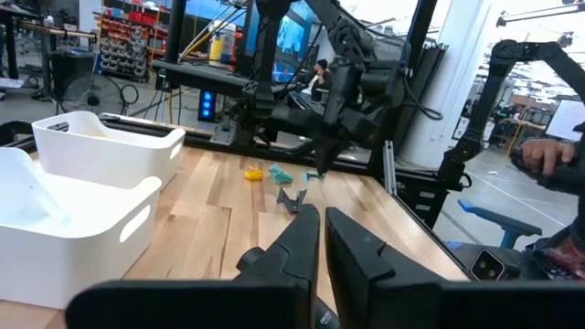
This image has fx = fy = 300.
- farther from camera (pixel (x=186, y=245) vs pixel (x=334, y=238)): pixel (x=186, y=245)
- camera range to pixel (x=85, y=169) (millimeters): 414
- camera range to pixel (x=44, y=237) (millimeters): 227
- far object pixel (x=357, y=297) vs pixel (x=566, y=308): pixel (x=357, y=297)
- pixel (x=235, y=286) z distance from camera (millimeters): 35
